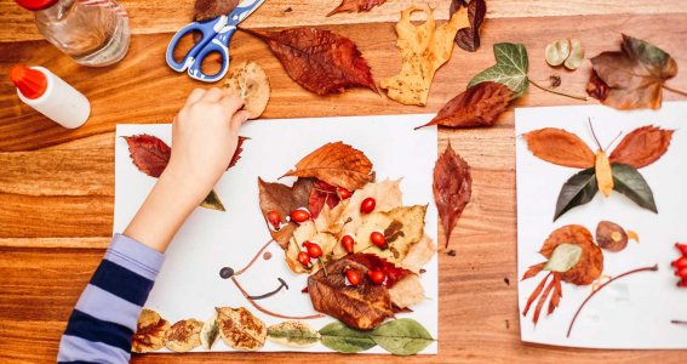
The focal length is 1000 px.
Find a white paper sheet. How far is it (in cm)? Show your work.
Pixel: (247, 222)
Edges: (114, 229), (434, 161)
Span in the image = sqrt((434 - 114)**2 + (229 - 161)**2) = 327 px
True span ~ 30.4 cm
Depth = focal length * true span / span in the image = 1000 * 30.4 / 327 = 93.0 cm
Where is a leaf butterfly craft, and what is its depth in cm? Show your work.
Pixel: (601, 164)
Edges: (532, 153), (656, 160)
Span in the image = sqrt((656 - 532)**2 + (160 - 153)**2) = 124 px
True span ~ 10.9 cm
Depth = focal length * true span / span in the image = 1000 * 10.9 / 124 = 87.9 cm
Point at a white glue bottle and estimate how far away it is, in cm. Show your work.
Pixel: (51, 96)
Edges: (10, 70), (86, 119)
Span in the image = sqrt((86 - 10)**2 + (119 - 70)**2) = 90 px
True span ~ 8.3 cm
Depth = focal length * true span / span in the image = 1000 * 8.3 / 90 = 92.2 cm
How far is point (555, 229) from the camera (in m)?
0.885
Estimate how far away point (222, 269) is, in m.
0.924
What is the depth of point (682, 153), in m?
0.877
